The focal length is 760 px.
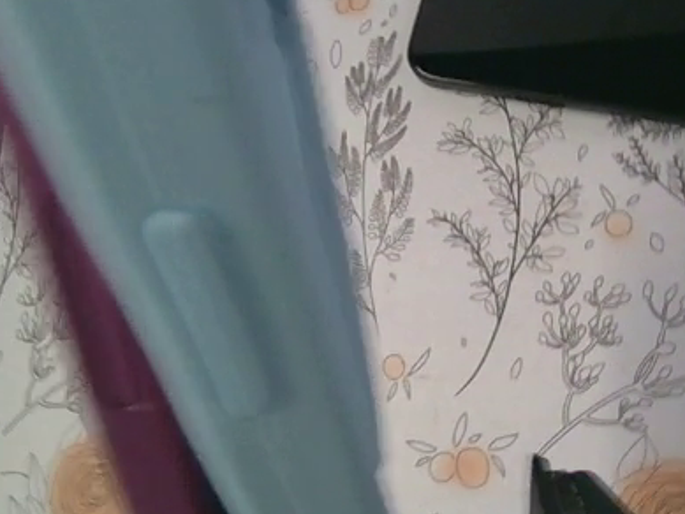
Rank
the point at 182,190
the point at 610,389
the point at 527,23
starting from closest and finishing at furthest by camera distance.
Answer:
the point at 182,190
the point at 610,389
the point at 527,23

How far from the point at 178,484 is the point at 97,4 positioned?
39 millimetres

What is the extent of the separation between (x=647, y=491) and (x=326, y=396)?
202mm

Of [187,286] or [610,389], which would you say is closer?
[187,286]

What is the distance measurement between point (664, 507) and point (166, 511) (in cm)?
20.1

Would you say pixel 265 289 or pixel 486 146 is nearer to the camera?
pixel 265 289

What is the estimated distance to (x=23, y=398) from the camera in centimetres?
30.8

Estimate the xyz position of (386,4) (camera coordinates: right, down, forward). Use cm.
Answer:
(1.7, -9.6, 28.6)

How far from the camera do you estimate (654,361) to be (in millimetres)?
230

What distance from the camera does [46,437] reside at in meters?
0.301

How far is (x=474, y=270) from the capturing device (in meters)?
0.256

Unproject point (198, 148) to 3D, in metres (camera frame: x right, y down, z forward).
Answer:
(-0.008, -0.006, 0.043)

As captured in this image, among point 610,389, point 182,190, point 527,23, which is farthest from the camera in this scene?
point 527,23

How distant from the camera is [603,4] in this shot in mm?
249

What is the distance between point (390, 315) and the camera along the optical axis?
263 mm

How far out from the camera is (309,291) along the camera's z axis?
53mm

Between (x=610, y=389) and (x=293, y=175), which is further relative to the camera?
(x=610, y=389)

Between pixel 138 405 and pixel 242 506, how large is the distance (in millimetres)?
12

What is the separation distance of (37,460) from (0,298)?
0.067m

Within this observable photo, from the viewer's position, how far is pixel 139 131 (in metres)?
0.043

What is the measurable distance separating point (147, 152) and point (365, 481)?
1.43 inches

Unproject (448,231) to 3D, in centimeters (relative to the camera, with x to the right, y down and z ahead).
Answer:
(3.7, -0.9, 26.1)

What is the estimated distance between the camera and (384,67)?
0.281 meters
